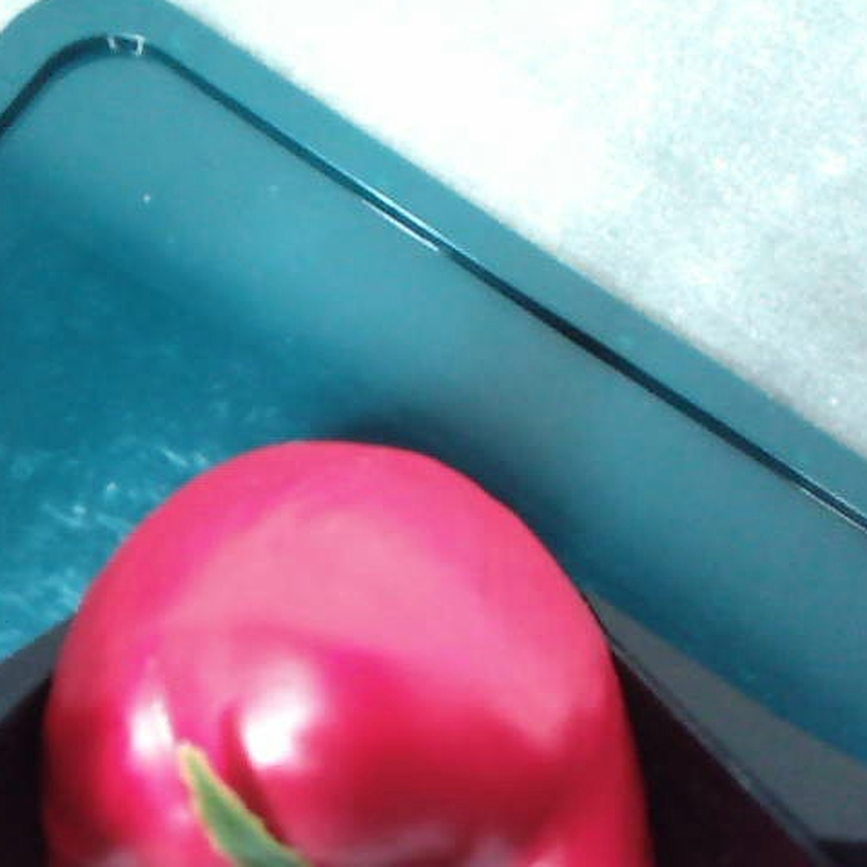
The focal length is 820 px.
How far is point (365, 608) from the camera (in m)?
0.082
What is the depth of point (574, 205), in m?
0.165
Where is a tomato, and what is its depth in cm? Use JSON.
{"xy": [334, 617], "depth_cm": 8.1}
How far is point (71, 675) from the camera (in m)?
0.089
